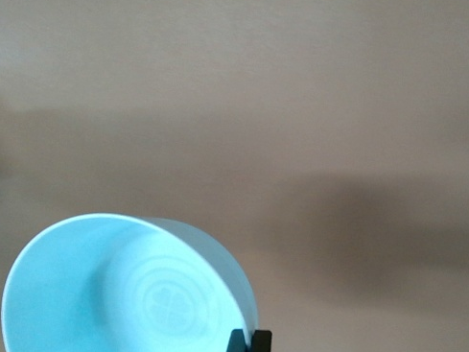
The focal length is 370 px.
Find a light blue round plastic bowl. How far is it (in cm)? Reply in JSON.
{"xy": [116, 299], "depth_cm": 19.8}
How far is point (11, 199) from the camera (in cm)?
44.2
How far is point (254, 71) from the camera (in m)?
0.29
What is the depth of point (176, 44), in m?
0.30
